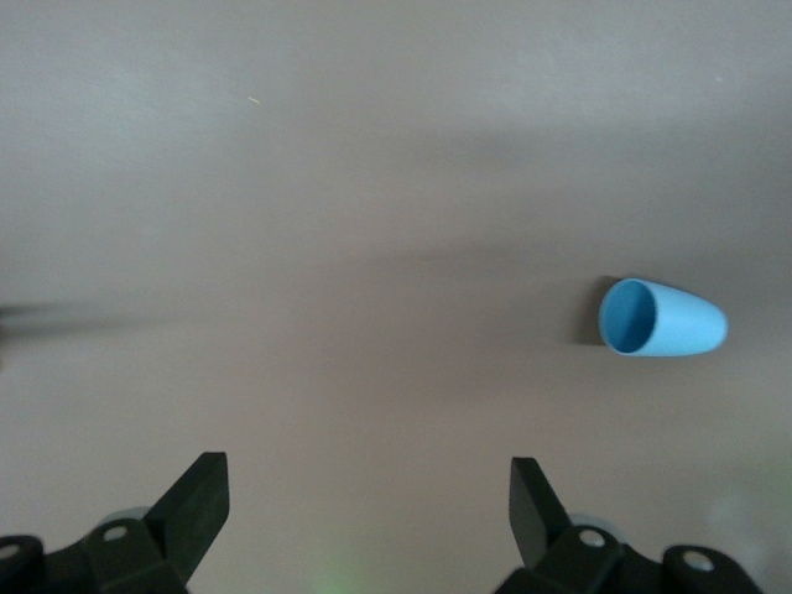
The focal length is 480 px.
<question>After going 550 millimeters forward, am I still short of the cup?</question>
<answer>No.</answer>
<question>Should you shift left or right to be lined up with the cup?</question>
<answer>Right.</answer>
